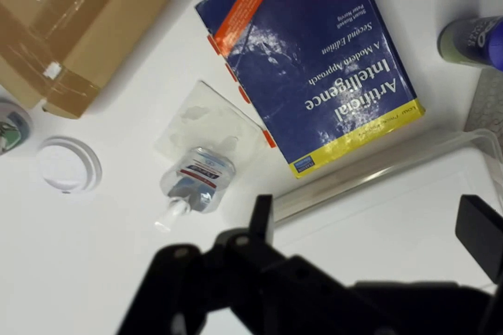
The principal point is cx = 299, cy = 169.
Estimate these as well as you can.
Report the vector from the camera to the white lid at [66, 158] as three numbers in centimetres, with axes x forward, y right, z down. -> (48.8, -33.4, -1.4)
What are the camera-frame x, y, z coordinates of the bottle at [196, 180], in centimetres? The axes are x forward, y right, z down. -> (40.3, -12.2, 1.4)
